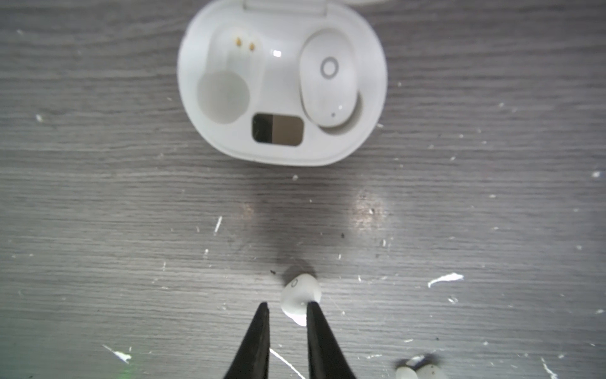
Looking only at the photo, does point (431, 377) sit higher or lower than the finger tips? In the photo, point (431, 377) appears lower than the finger tips.
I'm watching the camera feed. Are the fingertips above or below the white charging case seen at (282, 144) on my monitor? In the shot, the fingertips are below the white charging case seen at (282, 144).
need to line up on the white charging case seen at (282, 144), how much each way 0.1 cm left and 7.0 cm up, roughly.
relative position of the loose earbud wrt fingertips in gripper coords 0.6 cm right, 0.1 cm up and 1.0 cm forward, relative to the hand.
